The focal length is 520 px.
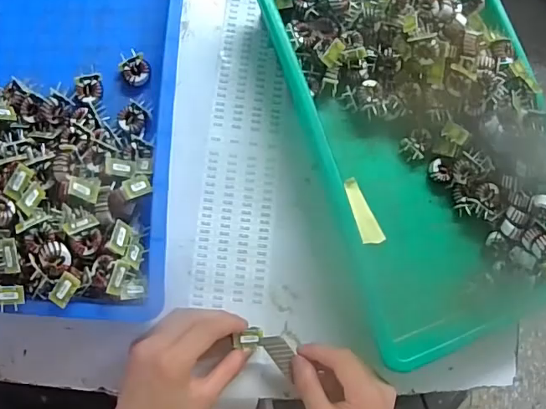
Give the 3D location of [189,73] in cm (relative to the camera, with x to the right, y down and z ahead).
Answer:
(-7.9, -12.3, 47.0)

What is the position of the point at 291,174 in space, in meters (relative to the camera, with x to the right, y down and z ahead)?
(0.017, -0.027, 0.465)

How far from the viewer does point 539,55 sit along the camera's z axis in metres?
1.515

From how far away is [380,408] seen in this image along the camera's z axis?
375 mm

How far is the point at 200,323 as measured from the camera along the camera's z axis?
15.01 inches

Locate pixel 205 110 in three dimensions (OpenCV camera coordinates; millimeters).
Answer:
(-61, -86, 462)

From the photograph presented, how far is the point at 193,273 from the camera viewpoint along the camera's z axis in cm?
43.7

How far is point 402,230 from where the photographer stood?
0.468m

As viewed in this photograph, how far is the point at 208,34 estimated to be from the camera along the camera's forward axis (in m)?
0.475

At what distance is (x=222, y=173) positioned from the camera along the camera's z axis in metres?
0.456

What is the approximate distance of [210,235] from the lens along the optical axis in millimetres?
445

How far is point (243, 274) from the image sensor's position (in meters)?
0.444
